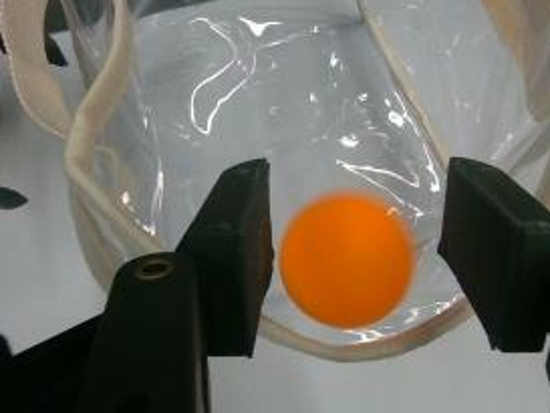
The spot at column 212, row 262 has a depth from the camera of 8cm.
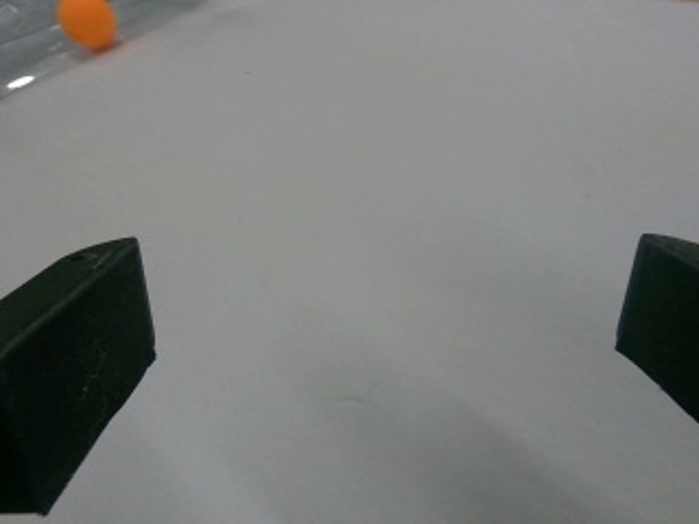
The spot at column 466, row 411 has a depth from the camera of 14cm.
